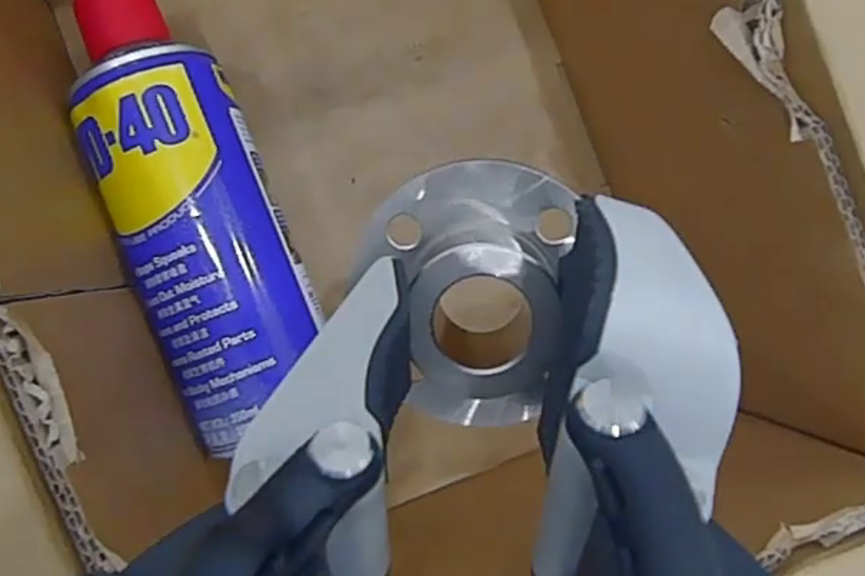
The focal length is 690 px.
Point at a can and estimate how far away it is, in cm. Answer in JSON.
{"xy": [216, 270], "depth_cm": 25.6}
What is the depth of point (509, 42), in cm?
33.2
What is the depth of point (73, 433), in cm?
17.5
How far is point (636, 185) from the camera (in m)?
0.311
